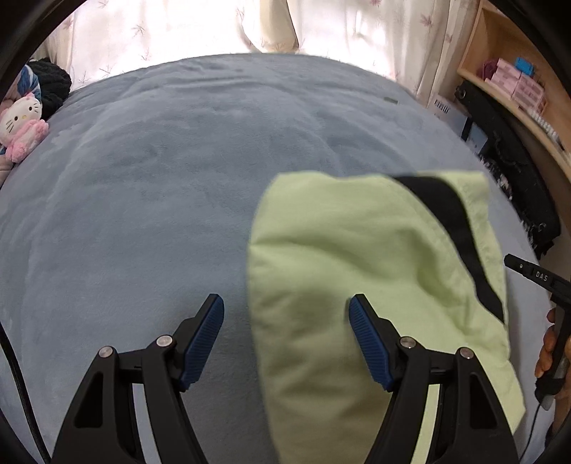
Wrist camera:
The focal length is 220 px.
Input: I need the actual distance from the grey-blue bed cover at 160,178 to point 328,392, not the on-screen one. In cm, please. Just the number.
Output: 24.9
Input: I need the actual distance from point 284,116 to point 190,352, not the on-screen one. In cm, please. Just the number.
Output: 33.6
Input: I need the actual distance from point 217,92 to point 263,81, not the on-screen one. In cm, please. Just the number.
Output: 12.7
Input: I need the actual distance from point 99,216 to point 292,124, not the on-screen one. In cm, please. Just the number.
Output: 28.4
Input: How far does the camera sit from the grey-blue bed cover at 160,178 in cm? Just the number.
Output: 21.1
